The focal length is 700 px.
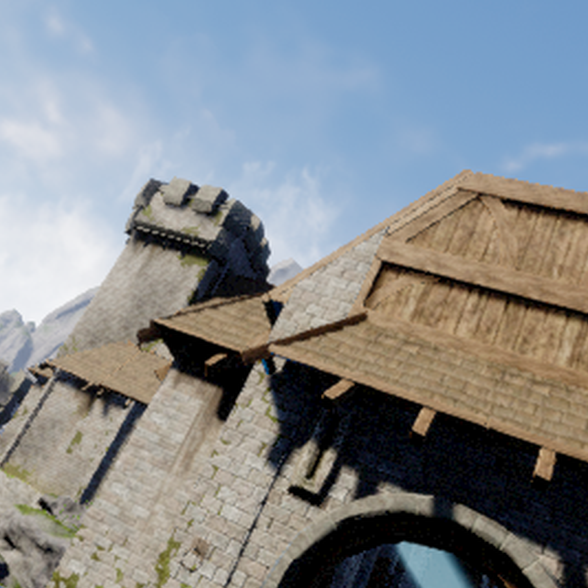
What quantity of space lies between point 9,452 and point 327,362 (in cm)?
2853

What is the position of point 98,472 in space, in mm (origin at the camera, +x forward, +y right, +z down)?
(31850, -9238, 8278)

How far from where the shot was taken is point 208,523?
9.13 metres

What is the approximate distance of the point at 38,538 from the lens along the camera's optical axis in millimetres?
16753

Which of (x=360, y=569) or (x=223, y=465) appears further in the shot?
(x=360, y=569)

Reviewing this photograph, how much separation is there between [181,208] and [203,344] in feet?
100

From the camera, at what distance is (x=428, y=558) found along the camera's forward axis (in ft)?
121

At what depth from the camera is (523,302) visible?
34.1 feet

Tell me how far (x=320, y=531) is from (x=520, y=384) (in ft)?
10.3

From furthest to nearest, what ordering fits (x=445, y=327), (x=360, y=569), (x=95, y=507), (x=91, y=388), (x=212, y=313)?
(x=91, y=388)
(x=360, y=569)
(x=212, y=313)
(x=95, y=507)
(x=445, y=327)

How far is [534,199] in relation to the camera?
1116 centimetres

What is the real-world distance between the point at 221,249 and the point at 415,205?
1214 inches

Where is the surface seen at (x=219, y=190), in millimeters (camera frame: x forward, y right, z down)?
(42881, -4832, -6372)

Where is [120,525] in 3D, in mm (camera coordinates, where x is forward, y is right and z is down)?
(12339, -3168, 4129)

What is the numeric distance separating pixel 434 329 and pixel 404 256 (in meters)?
1.30

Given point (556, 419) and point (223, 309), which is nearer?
point (556, 419)

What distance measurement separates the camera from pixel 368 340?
1001cm

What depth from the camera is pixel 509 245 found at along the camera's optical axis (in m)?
10.9

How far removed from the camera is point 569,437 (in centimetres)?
864

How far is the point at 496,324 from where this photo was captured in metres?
10.3

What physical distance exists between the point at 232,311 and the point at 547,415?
714cm

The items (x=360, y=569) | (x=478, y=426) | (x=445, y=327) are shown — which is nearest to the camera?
(x=478, y=426)

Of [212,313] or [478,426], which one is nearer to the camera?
[478,426]
